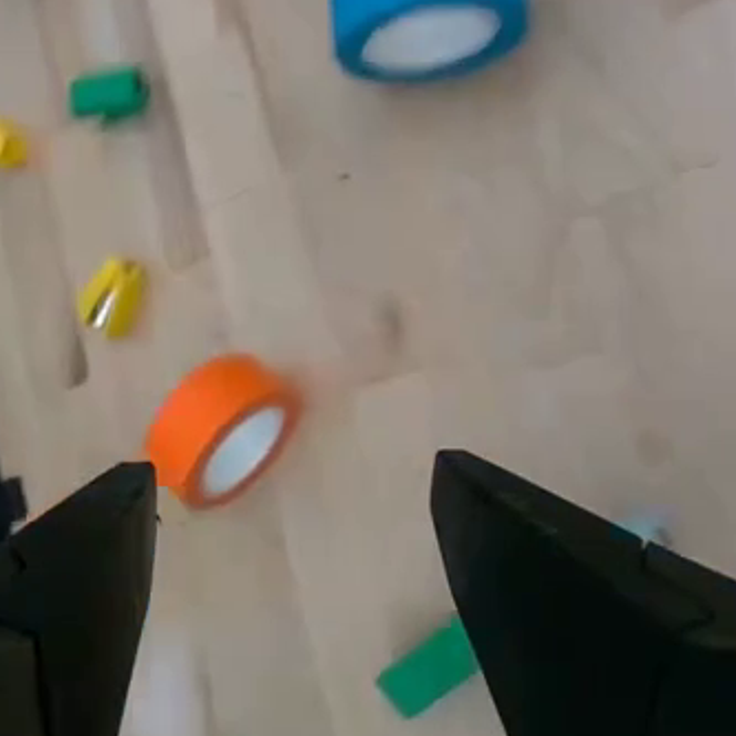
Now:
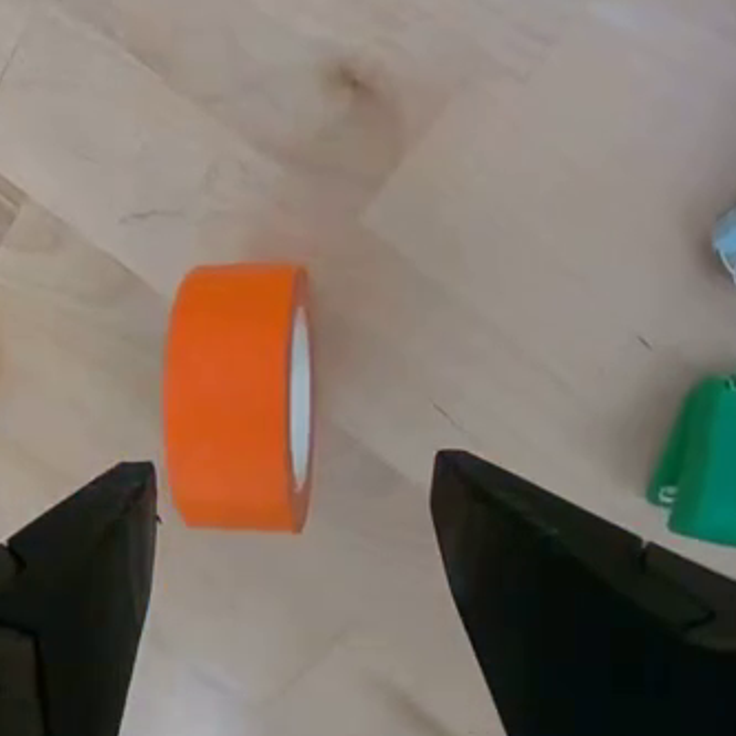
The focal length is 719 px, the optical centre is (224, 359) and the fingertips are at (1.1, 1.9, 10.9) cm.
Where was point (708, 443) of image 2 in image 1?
[415, 664]
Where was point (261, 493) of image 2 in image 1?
[178, 475]
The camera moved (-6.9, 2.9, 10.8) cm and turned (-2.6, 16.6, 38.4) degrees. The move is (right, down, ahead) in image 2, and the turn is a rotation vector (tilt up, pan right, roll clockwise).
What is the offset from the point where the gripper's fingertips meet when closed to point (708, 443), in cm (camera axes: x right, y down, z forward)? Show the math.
Match in image 1: (415, 664)
Lens distortion: small
With the camera's turn undone = (415, 664) rotated by (2.6, -16.6, -38.4) degrees = (341, 505)
Parallax in x = 341 - 708 = -367 px
Pixels from centre = 341 - 224 = 117 px
Depth = (focal length * move right - pixels from centre * move ahead) / parallax = (719 * (-6.9) - 117 * 10.8) / (-367) = (-4961.1 - 1263.6) / (-367) = -6224.7 / (-367) = 17.0 cm
Right of the camera = (x - centre x) * depth / focal length = (708 - 224) * 17.0 / 719 = 11.4 cm
Down from the camera = (y - centre y) * depth / focal length = (443 - 359) * 17.0 / 719 = 2.0 cm
Offset = (right, down, depth) - fingertips = (11.4, 2.0, 17.0) - (1.1, 1.9, 10.9) = (10.3, 0.1, 6.1) cm
Would the fingertips close on that exact spot? no
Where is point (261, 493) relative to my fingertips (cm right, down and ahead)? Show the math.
Match in image 1: (178, 475)
Lens distortion: small
With the camera's turn undone = (178, 475) rotated by (2.6, -16.6, -38.4) degrees = (53, 521)
Parallax in x = 53 - 261 = -208 px
Pixels from centre = 53 - 224 = -171 px
Depth = (focal length * move right - pixels from centre * move ahead) / parallax = (719 * (-6.9) - (-171) * 10.8) / (-208) = (-4961.1 - (-1846.8)) / (-208) = -3114.3 / (-208) = 15.0 cm
Right of the camera = (x - centre x) * depth / focal length = (261 - 224) * 15.0 / 719 = 0.8 cm
Down from the camera = (y - centre y) * depth / focal length = (493 - 359) * 15.0 / 719 = 2.8 cm
Offset = (right, down, depth) - fingertips = (0.8, 2.8, 15.0) - (1.1, 1.9, 10.9) = (-0.3, 0.9, 4.1) cm
Would the fingertips close on that exact spot? no
